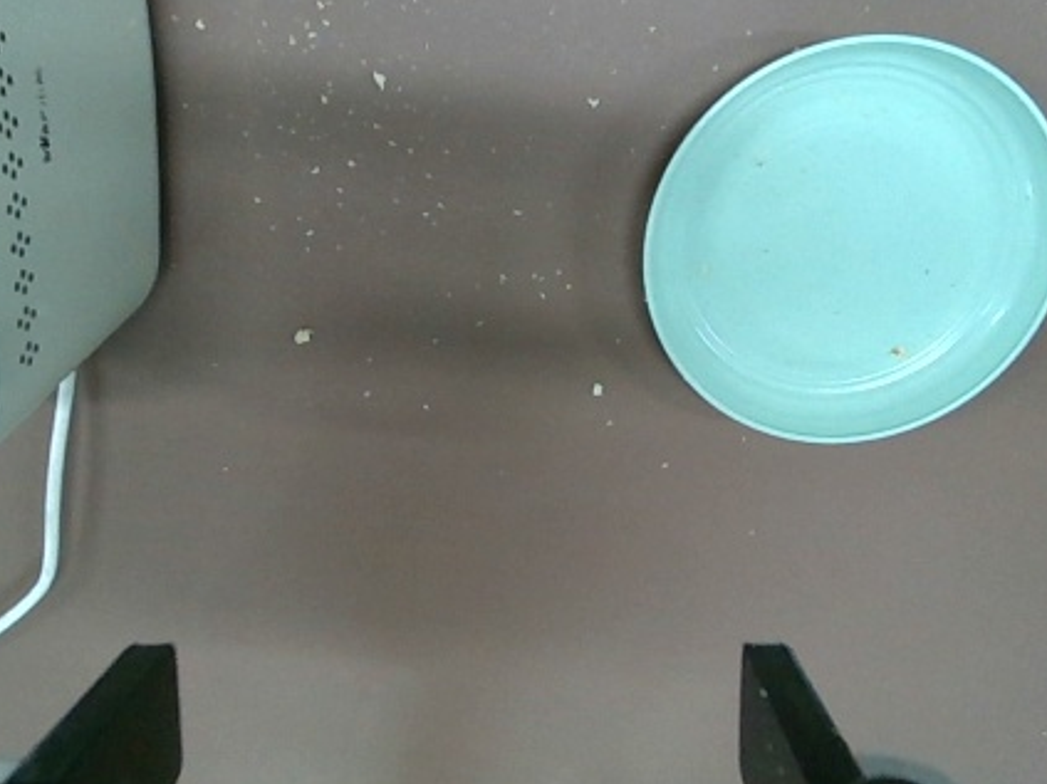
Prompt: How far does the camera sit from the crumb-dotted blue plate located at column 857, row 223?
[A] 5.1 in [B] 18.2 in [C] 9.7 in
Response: B

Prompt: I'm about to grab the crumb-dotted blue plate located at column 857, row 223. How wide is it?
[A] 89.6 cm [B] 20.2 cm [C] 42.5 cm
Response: B

